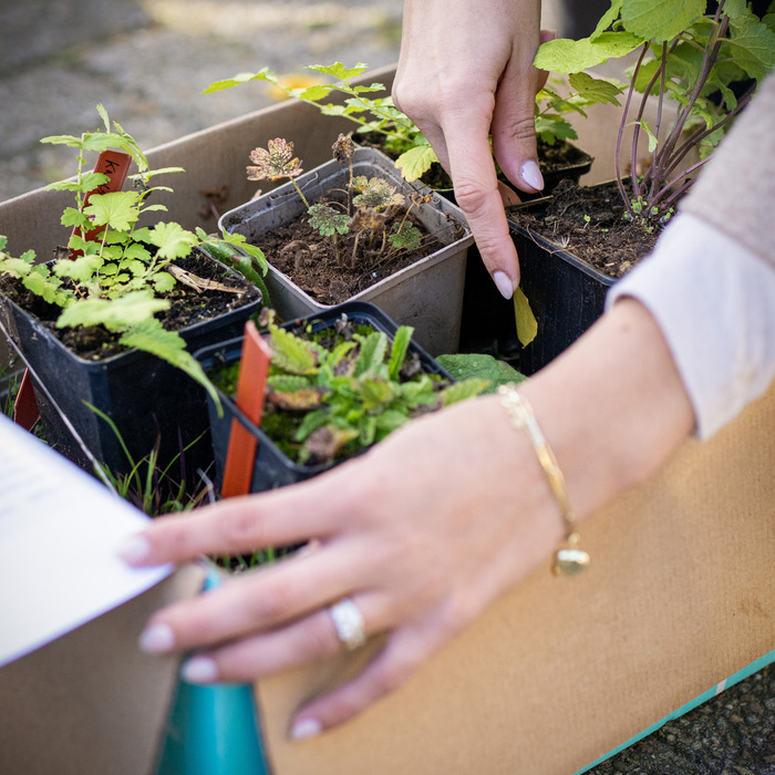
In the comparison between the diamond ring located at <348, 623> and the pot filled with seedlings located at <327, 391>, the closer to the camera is the diamond ring.
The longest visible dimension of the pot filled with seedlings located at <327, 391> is 10.3 centimetres.
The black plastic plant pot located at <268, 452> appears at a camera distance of 41.7 centimetres.
